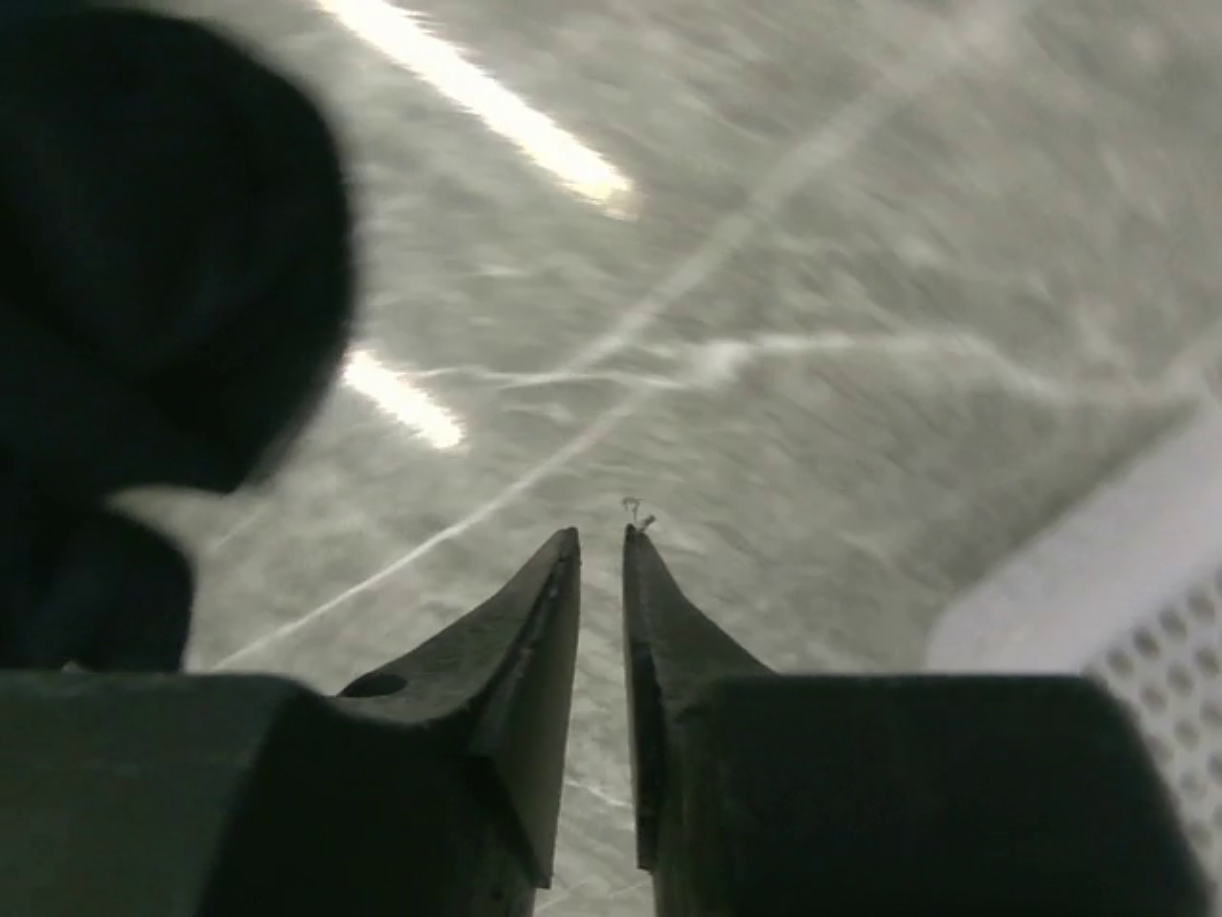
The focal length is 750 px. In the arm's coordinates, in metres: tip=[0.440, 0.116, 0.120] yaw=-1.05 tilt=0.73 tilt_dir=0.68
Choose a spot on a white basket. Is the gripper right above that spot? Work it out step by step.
White basket: at (1114, 597)
Going straight down, the gripper lands at: (655, 464)
Error right in the image ≈ 0.145 m
Error up in the image ≈ -0.039 m
Image right, in the arm's axes = (cos(yaw), sin(yaw)) = (cos(-1.05), sin(-1.05)) = (0.498, -0.867)
Image up, in the arm's axes = (-sin(yaw), cos(yaw)) = (0.867, 0.498)
Move = error right × image right + error up × image up = 0.145 × (0.498, -0.867) + (-0.039) × (0.867, 0.498) = (0.038, -0.145) m
Goal = tip + move = (0.440, 0.116) + (0.038, -0.145) = (0.478, -0.029) m
Length of the move = √(0.038² + (-0.145)²) = 0.150 m
Lined up (within 0.02 m)? 0.150 ≥ 0.02, so no
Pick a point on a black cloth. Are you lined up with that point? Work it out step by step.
Black cloth: at (176, 224)
Going straight down, the gripper lands at: (655, 464)
Error right in the image ≈ -0.132 m
Error up in the image ≈ 0.073 m
Image right, in the arm's axes = (cos(yaw), sin(yaw)) = (cos(-1.05), sin(-1.05)) = (0.498, -0.867)
Image up, in the arm's axes = (-sin(yaw), cos(yaw)) = (0.867, 0.498)
Move = error right × image right + error up × image up = -0.132 × (0.498, -0.867) + 0.073 × (0.867, 0.498) = (-0.002, 0.151) m
Goal = tip + move = (0.440, 0.116) + (-0.002, 0.151) = (0.438, 0.267) m
Length of the move = √((-0.002)² + 0.151²) = 0.151 m
Lined up (within 0.02 m)? 0.151 ≥ 0.02, so no
